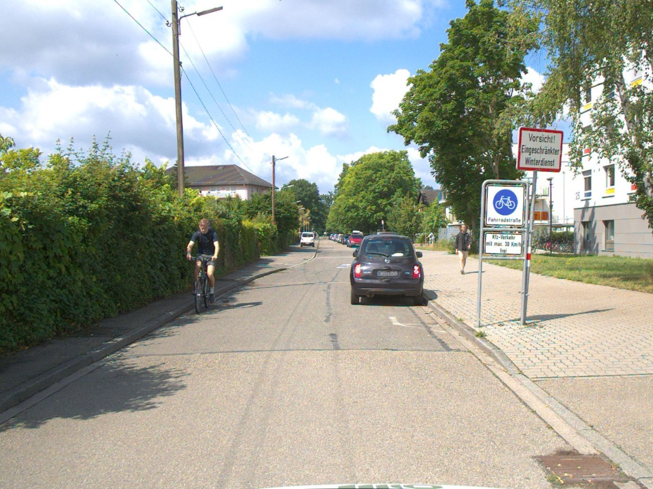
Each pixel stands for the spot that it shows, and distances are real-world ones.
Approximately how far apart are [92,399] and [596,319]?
7.45 m

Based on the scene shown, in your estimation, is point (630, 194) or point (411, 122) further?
point (411, 122)

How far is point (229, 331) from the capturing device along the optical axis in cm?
1054

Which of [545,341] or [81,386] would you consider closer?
[81,386]

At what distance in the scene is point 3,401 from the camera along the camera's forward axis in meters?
6.01

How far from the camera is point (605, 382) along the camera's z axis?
6581 millimetres

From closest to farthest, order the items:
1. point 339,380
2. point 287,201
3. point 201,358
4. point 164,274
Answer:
point 339,380 < point 201,358 < point 164,274 < point 287,201

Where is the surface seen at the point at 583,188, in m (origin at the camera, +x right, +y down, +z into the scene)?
(17.46, -3.67, 44.06)

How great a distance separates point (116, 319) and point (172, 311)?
144 cm

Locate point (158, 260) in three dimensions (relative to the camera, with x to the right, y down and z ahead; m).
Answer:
(-3.83, 0.35, 15.26)

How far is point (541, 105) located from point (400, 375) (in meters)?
11.2

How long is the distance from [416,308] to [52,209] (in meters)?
7.43

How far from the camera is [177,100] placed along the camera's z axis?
18068 millimetres

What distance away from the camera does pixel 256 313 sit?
42.7 ft

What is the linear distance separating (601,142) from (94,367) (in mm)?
15997

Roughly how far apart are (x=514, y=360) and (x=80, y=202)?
7022 millimetres

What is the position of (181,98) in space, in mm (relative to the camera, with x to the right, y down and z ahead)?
(-3932, -3804, 18108)

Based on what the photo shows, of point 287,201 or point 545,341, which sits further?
point 287,201

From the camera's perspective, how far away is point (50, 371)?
727cm

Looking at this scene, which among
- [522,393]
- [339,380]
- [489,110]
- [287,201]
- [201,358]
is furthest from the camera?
[287,201]

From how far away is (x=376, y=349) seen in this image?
848 centimetres

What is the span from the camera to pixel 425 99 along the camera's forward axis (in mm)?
36158

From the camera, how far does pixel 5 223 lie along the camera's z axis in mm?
8425
